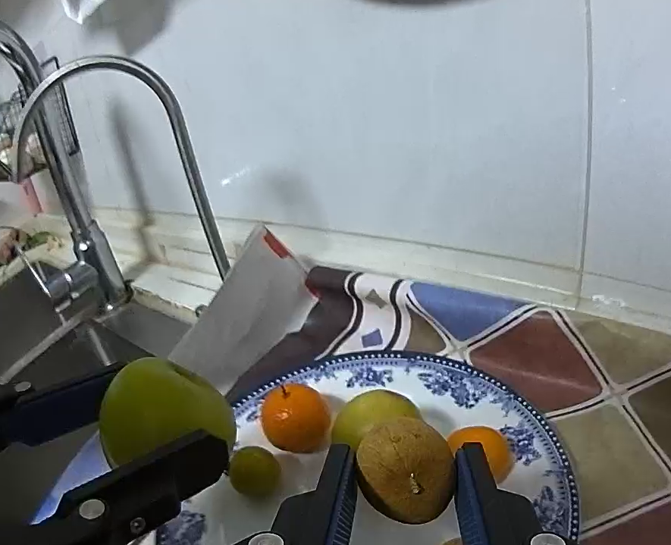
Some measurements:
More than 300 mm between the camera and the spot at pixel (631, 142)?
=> no
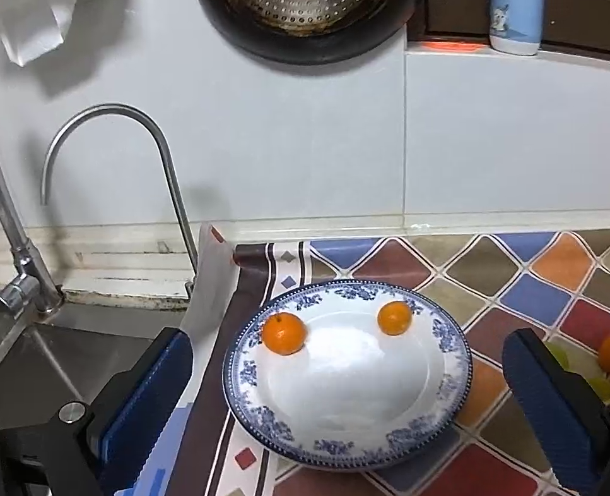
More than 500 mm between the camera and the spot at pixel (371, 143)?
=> no
